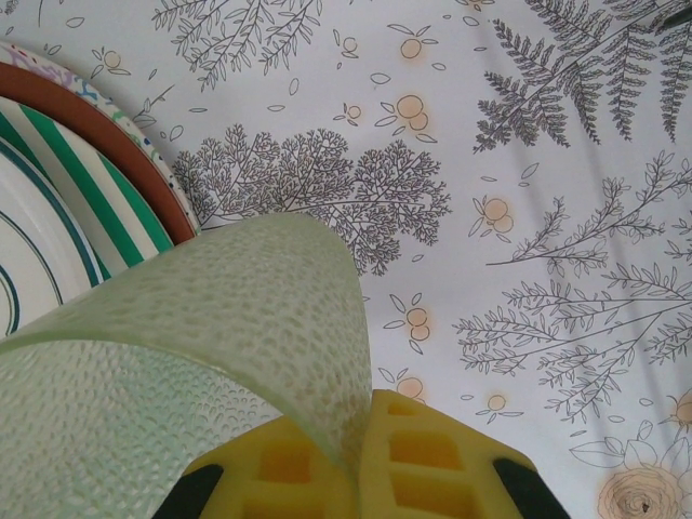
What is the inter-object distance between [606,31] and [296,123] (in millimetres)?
136

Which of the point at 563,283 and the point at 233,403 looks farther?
the point at 563,283

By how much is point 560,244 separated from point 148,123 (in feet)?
0.66

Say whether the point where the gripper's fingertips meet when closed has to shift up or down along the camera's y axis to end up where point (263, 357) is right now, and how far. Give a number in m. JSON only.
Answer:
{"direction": "up", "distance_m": 0.019}

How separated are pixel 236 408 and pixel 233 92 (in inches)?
5.49

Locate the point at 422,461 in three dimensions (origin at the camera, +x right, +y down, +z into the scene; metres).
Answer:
(0.012, 0.035, 0.072)

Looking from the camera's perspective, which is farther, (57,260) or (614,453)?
(614,453)

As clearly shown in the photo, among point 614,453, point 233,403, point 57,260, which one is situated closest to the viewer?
point 233,403

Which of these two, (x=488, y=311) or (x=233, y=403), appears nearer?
(x=233, y=403)

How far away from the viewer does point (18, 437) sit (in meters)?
0.09

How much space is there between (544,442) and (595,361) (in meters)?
0.05

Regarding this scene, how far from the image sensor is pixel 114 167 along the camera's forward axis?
0.18 m

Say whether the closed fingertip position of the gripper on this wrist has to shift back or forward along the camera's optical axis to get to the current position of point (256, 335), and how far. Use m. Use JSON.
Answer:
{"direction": "back", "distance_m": 0.022}

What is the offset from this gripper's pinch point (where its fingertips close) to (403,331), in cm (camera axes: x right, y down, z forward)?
(2.4, 0.0, 11.1)

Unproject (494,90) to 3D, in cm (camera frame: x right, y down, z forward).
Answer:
(6.3, -7.4, 18.2)

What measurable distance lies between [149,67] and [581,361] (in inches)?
9.65

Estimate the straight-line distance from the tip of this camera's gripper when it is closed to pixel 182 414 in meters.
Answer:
0.06

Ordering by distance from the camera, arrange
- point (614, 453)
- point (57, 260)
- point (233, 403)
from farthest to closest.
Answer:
point (614, 453) → point (57, 260) → point (233, 403)

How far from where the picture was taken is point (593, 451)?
8.12 inches

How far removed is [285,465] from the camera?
73mm

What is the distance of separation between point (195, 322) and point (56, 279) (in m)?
0.16

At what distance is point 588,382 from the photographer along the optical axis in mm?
200

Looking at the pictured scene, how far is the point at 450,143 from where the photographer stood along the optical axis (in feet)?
0.61

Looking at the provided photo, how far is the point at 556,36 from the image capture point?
175mm

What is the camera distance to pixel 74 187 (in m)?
0.19

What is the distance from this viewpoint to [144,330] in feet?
0.21

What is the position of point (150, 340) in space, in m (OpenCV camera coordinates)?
(-0.029, 0.012, 0.062)
